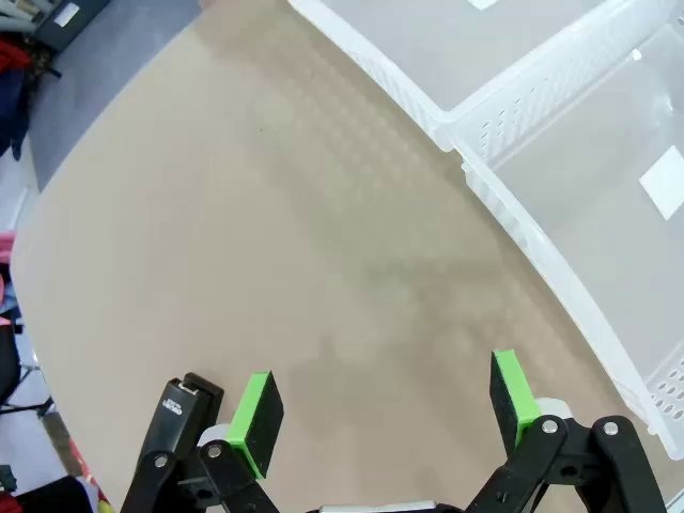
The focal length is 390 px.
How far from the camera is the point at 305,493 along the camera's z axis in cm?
24.6

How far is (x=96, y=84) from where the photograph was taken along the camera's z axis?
1.636 m

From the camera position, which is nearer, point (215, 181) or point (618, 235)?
point (618, 235)

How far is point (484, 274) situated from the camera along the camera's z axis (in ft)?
0.765

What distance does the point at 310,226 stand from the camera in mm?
264

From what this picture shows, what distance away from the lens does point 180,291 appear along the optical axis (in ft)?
0.933

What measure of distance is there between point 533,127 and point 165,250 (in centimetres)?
29.0

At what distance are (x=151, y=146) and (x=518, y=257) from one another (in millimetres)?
310

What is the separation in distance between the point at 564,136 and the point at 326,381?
23.3 cm

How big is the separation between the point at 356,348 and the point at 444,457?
0.095 m

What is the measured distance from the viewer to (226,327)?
272 mm

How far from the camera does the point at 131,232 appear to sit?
303mm

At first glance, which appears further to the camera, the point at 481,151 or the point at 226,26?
the point at 226,26

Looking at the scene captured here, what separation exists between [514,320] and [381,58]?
0.173 m

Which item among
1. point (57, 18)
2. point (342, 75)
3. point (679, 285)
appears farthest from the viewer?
point (57, 18)

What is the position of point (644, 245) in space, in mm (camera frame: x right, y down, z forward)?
(202, -12, 205)

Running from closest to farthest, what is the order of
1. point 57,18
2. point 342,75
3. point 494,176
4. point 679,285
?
point 494,176, point 679,285, point 342,75, point 57,18

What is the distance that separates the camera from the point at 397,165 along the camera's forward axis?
0.253 metres

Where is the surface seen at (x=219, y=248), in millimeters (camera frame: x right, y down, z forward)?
(-93, -11, 279)

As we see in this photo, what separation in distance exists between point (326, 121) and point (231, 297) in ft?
0.477

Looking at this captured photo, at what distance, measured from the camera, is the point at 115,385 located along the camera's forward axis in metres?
0.295

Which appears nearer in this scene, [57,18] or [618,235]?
[618,235]

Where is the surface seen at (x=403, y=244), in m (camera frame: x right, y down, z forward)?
(0.038, -0.012, 0.247)
